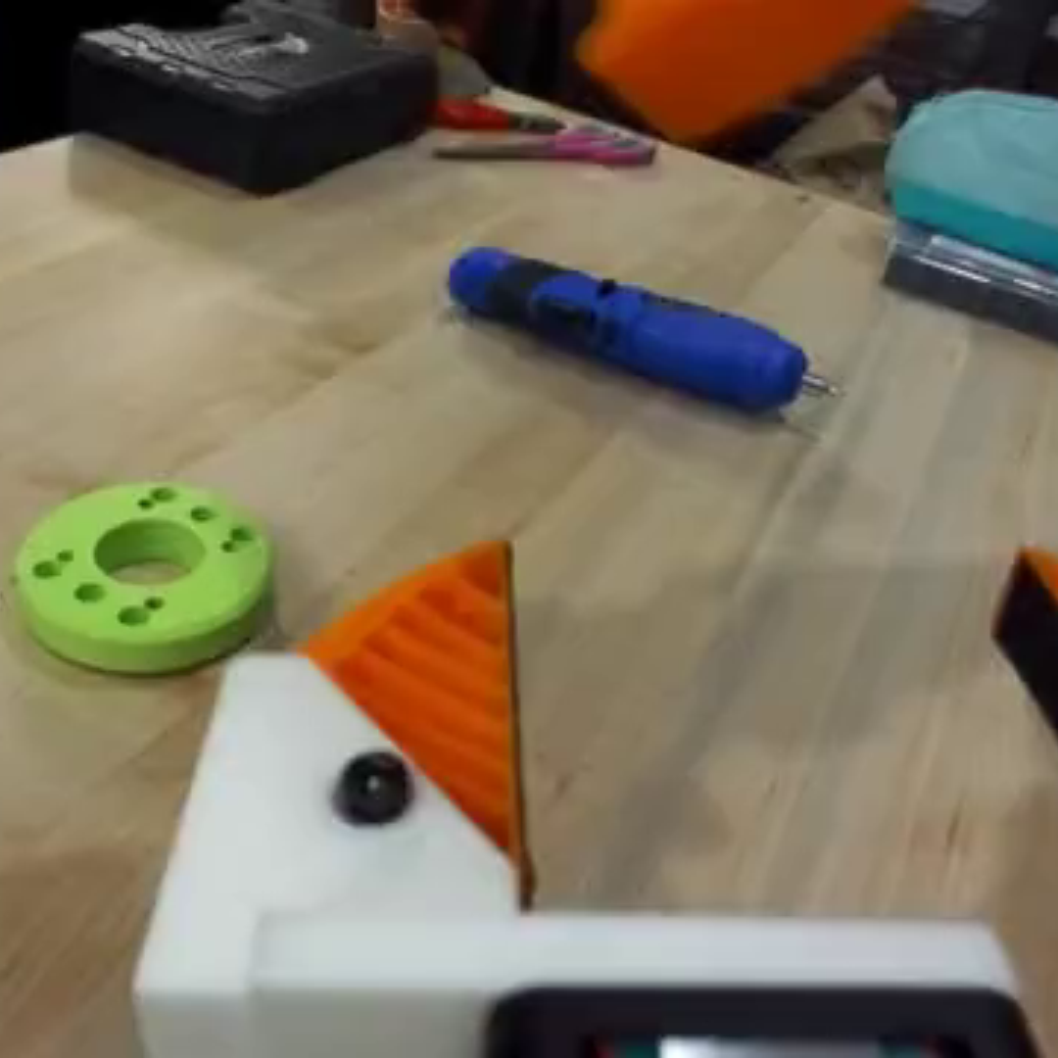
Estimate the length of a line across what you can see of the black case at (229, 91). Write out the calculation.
True size ~ 26.1 cm
Edge pixels: (71, 60), (425, 131)
Size in pixels = sqrt((425 - 71)**2 + (131 - 60)**2) = 361 px
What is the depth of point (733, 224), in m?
0.83
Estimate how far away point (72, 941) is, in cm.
28.9
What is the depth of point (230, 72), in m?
0.71
